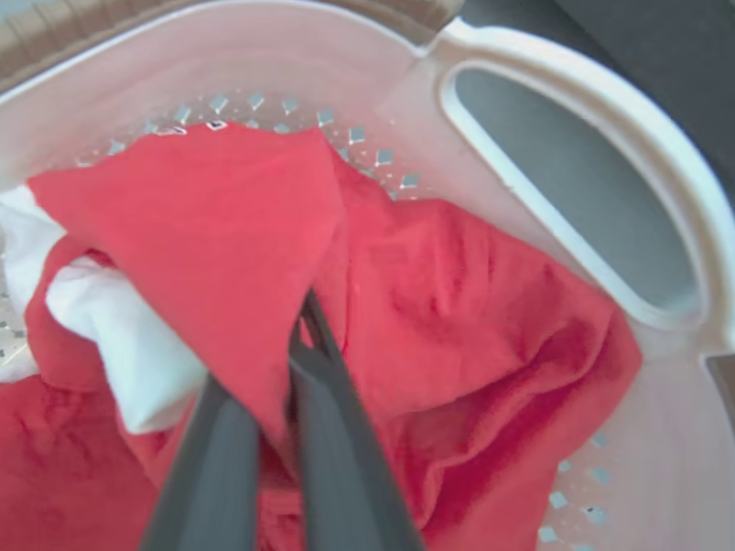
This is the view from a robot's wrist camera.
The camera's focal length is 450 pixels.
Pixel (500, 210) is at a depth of 15 cm.
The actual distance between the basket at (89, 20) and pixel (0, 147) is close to 4 cm.
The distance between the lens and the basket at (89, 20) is 10 cm.
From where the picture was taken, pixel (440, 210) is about 15 cm away.
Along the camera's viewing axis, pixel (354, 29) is 12 cm out.
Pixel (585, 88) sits 11 cm from the camera.
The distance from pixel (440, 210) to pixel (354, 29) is 6 cm.
